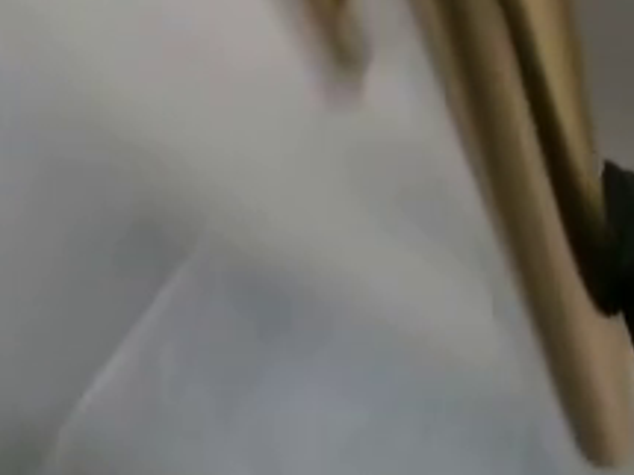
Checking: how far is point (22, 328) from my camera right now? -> That's 0.771 meters.
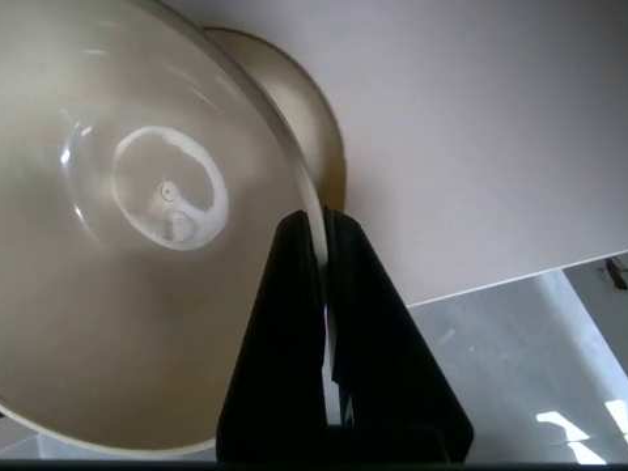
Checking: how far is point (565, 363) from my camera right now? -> That's 0.584 meters.
